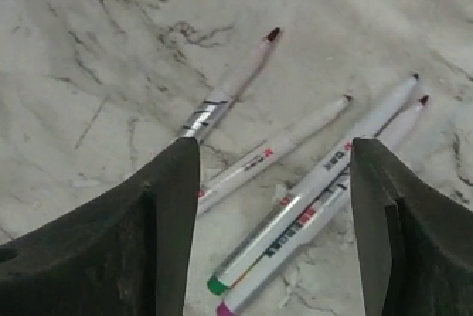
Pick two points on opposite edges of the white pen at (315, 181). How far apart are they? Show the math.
True size ≈ 13.1 cm
Opposite edges: (211, 291), (417, 75)
Size in the image = √((417 - 211)² + (291 - 75)²) = 298 px
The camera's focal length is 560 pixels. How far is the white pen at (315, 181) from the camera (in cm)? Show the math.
Depth = focal length × true size / size in the image = 560 × 13.1 / 298 = 24.6 cm
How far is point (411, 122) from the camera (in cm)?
23.2
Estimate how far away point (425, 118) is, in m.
0.233
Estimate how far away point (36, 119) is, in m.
0.269
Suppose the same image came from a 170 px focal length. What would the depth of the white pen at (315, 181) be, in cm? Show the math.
Depth = focal length × true size / size in the image = 170 × 13.1 / 298 = 7.5 cm
